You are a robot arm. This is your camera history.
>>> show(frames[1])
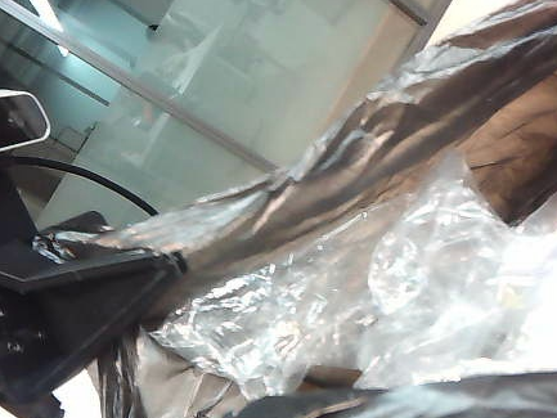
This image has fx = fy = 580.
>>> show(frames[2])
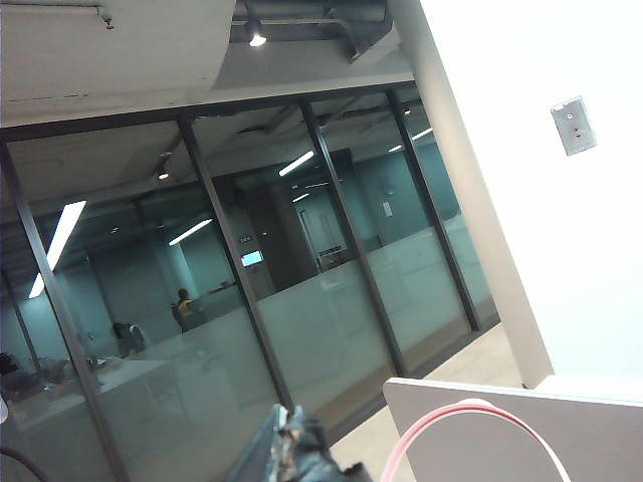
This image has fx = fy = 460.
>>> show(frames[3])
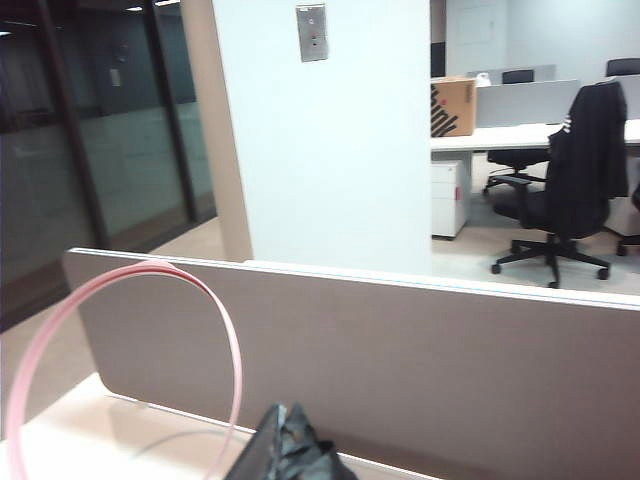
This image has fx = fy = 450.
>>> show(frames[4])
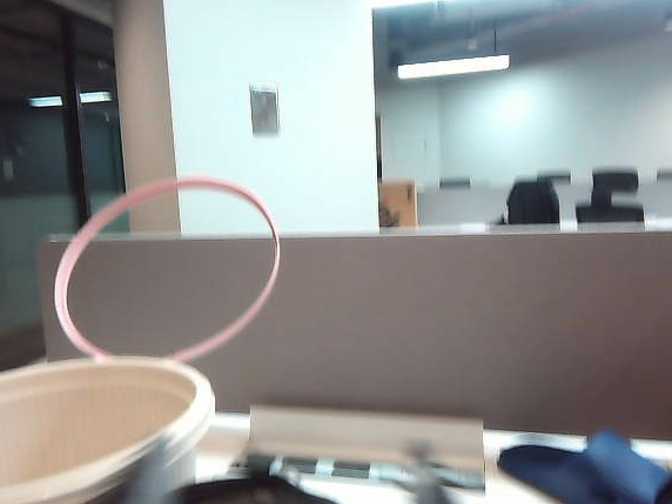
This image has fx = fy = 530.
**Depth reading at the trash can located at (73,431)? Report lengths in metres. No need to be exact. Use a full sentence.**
From the viewpoint of this photo, the trash can located at (73,431) is 0.5 m away.

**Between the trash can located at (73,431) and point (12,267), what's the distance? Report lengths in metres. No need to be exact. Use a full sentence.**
Measured point to point, the trash can located at (73,431) and point (12,267) are 3.6 m apart.

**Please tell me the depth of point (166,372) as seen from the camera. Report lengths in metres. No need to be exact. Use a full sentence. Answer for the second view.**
The camera's distance to point (166,372) comes out to 2.8 m.

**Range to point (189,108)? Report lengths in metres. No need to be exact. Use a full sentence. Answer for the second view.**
Seen from the camera, point (189,108) lies at a depth of 3.1 m.

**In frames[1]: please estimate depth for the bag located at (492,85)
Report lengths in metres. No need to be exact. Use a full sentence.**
The camera's distance to the bag located at (492,85) comes out to 0.2 m.

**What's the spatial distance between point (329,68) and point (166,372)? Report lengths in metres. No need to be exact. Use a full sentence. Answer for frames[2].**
The straight-line distance between point (329,68) and point (166,372) is 2.7 m.

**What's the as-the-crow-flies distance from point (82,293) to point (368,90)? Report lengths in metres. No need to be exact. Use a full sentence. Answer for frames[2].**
The vector from point (82,293) to point (368,90) has a length of 2.9 m.

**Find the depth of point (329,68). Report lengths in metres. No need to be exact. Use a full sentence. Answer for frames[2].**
The estimated depth of point (329,68) from the camera is 3.9 m.

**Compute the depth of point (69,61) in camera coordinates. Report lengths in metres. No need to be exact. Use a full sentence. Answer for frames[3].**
From the lens, point (69,61) is about 3.2 m away.

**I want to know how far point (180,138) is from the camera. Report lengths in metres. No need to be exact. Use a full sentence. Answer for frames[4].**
Point (180,138) is at a depth of 2.2 m.

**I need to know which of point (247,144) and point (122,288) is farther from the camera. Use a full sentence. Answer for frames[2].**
When point (247,144) and point (122,288) are compared by camera distance, the farther is point (247,144).

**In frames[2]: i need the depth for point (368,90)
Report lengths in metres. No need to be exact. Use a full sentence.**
Seen from the camera, point (368,90) lies at a depth of 4.2 m.

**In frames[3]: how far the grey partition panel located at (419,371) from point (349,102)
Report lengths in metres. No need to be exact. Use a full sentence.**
The distance separating the grey partition panel located at (419,371) and point (349,102) is roughly 1.7 m.

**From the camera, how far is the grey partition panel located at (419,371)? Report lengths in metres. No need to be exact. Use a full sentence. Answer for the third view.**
The range from the camera to the grey partition panel located at (419,371) is 0.6 m.

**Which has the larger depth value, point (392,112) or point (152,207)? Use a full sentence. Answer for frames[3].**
From the camera's viewpoint, the farther of point (392,112) and point (152,207) is point (152,207).

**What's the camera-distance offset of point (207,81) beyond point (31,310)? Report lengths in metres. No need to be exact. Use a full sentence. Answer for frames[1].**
The depth of point (207,81) exceeds that of point (31,310) by 2.5 m.

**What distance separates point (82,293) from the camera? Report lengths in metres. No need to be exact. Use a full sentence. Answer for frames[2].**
The camera depth at point (82,293) is 2.9 m.

